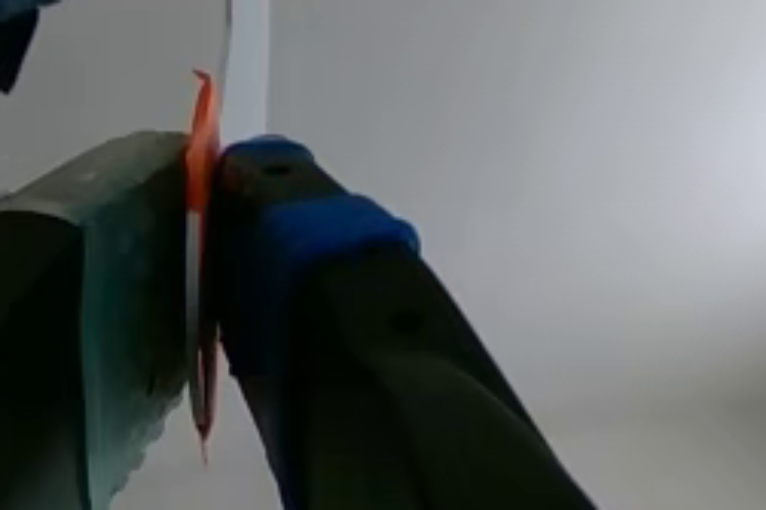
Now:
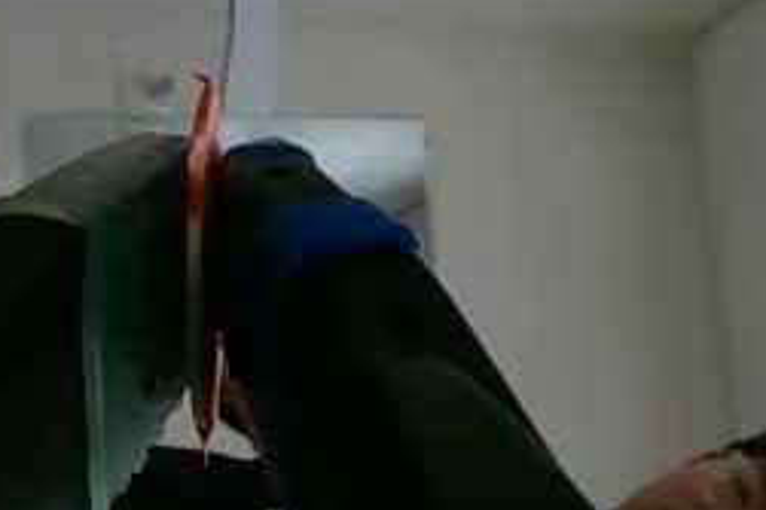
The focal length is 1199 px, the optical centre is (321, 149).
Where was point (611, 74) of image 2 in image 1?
out of view
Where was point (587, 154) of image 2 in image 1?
out of view
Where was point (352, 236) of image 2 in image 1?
on the gripper
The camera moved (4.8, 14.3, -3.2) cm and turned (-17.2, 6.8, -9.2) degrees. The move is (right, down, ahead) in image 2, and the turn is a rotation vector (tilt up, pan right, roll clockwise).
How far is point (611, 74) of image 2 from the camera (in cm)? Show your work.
In image 1: out of view, so can't triangulate
Depth ≈ 269.4 cm
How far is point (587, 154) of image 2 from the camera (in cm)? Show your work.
In image 1: out of view, so can't triangulate
Depth ≈ 265.5 cm
